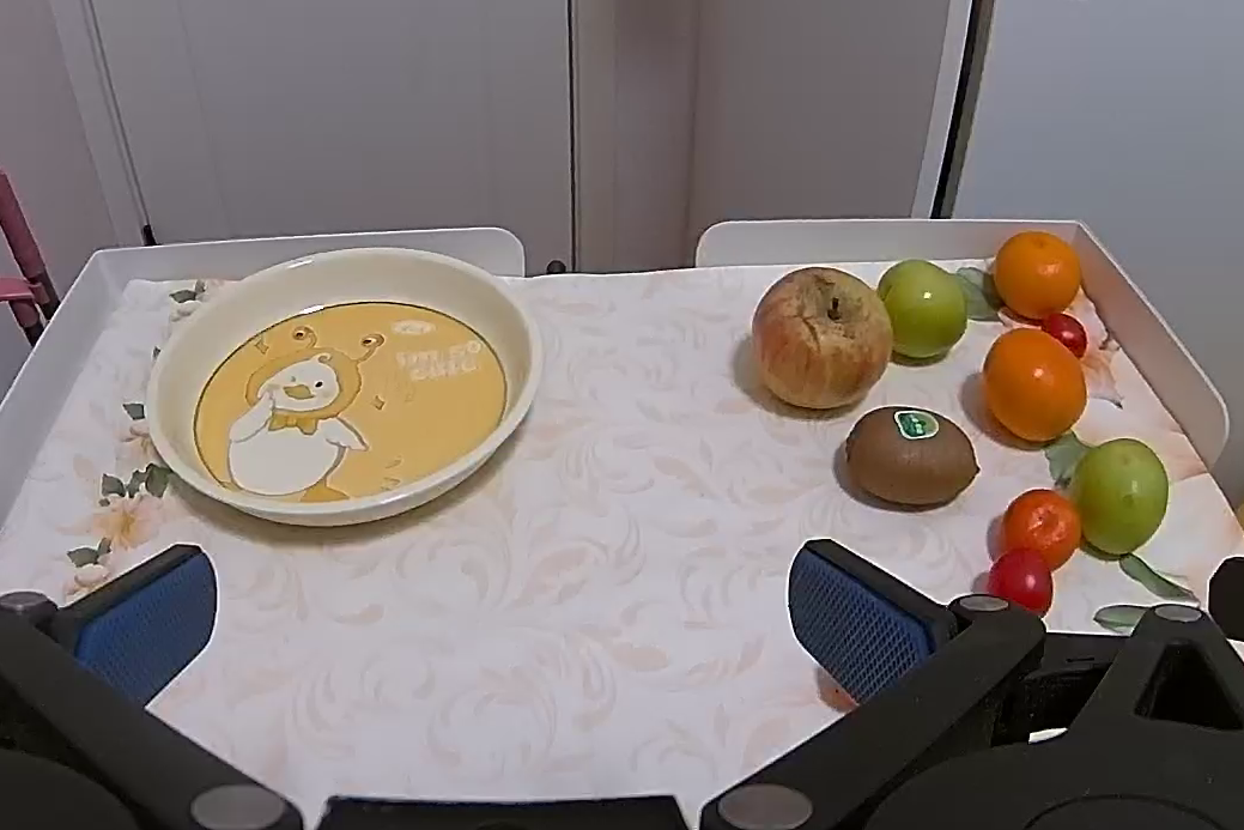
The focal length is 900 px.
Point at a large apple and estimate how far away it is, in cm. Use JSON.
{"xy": [824, 337], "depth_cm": 40.2}
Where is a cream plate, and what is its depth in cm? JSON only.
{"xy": [345, 386], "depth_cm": 46.1}
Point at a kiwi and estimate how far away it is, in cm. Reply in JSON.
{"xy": [910, 456], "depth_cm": 36.7}
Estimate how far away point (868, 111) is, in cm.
65.3
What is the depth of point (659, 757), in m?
0.299
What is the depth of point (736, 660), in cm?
32.8
